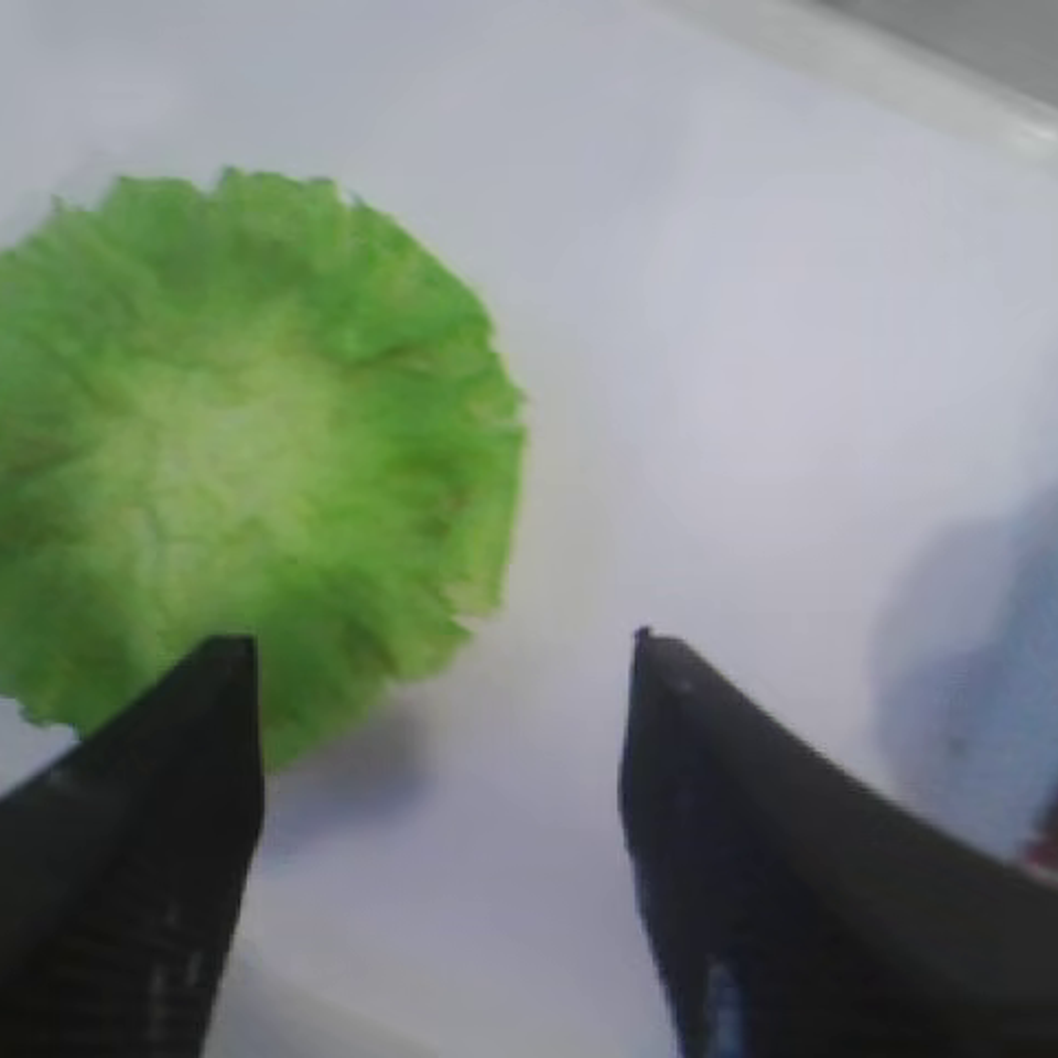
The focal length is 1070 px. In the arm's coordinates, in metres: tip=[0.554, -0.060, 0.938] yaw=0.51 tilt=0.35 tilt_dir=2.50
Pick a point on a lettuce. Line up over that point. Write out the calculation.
Lettuce: at (221, 452)
Going straight down, the gripper lands at: (502, 599)
Offset right in the image: about -0.054 m
Offset up in the image: about 0.028 m
Image right, in the arm's axes = (cos(yaw), sin(yaw)) = (cos(0.51), sin(0.51)) = (0.873, 0.488)
Image up, in the arm's axes = (-sin(yaw), cos(yaw)) = (-0.488, 0.873)
Move = offset right * image right + offset up * image up = -0.054 * (0.873, 0.488) + 0.028 * (-0.488, 0.873) = (-0.061, -0.002) m
Target = tip + move = (0.554, -0.060) + (-0.061, -0.002) = (0.493, -0.062) m
Length of the move = sqrt((-0.061)^2 + (-0.002)^2) = 0.061 m
Lined up to begin with (within 0.02 m)? 0.061 >= 0.02, so no
